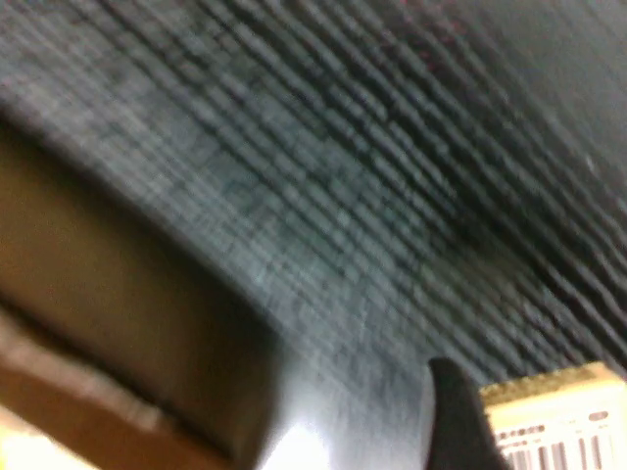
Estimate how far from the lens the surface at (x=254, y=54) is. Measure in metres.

0.122 metres

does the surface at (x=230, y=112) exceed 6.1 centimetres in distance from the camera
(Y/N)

Y

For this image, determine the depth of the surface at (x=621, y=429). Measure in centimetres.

10.9 centimetres

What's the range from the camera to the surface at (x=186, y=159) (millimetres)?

131 millimetres

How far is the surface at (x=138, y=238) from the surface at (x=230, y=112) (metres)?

0.037 metres

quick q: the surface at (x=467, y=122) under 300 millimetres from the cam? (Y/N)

Y

